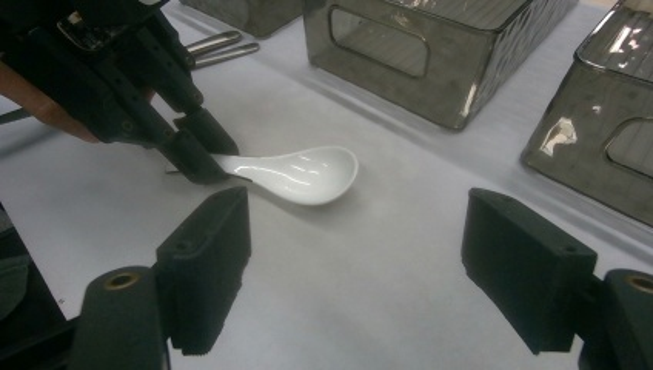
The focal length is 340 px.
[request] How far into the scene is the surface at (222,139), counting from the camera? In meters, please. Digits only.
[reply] 0.222
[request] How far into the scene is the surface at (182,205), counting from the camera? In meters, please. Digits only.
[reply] 0.214
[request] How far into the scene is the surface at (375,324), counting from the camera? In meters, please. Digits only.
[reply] 0.164
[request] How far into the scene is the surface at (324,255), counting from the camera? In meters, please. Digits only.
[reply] 0.188
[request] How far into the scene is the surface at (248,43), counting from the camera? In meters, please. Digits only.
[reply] 0.321
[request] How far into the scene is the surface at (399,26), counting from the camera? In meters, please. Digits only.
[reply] 0.209
